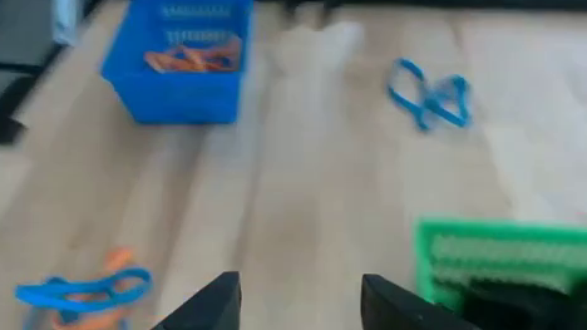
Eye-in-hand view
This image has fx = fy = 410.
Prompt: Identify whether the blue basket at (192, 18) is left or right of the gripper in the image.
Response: left

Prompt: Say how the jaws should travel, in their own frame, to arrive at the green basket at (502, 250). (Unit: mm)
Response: Move 121 millimetres to the right, 40 millimetres down and 109 millimetres forward.

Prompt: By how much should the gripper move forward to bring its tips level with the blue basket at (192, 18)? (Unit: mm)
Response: 363 millimetres more.

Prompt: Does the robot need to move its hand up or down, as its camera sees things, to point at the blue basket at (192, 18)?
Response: Up in the wrist-cam view.

